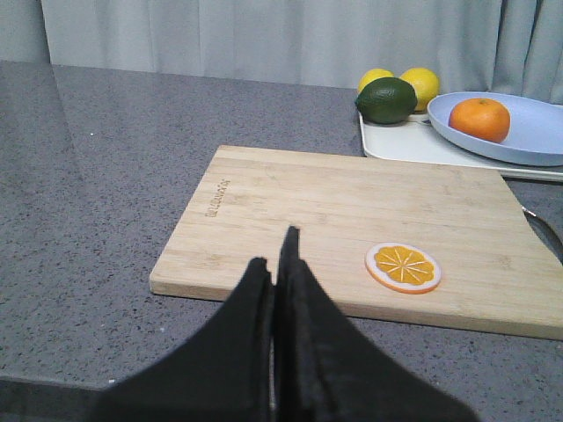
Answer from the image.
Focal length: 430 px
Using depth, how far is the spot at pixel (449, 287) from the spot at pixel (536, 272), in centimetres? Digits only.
8.1
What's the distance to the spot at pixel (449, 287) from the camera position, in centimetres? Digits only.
33.3
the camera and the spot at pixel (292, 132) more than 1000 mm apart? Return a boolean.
false
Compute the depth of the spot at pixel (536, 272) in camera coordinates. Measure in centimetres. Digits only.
35.3
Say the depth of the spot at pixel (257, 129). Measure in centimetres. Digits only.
62.2
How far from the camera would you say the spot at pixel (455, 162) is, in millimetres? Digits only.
556
